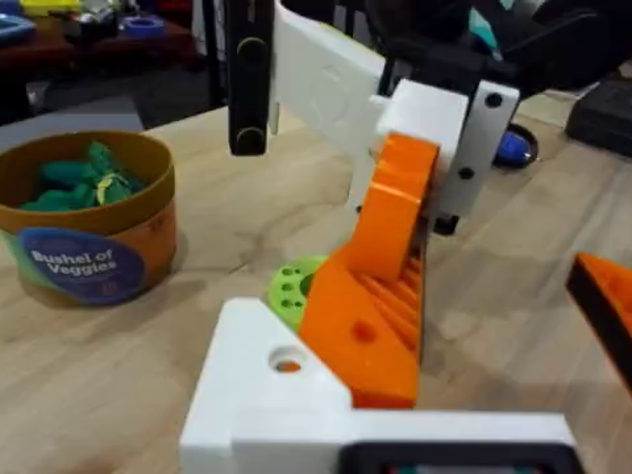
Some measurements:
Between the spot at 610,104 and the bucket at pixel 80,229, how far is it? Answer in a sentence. My estimate is 717 mm.
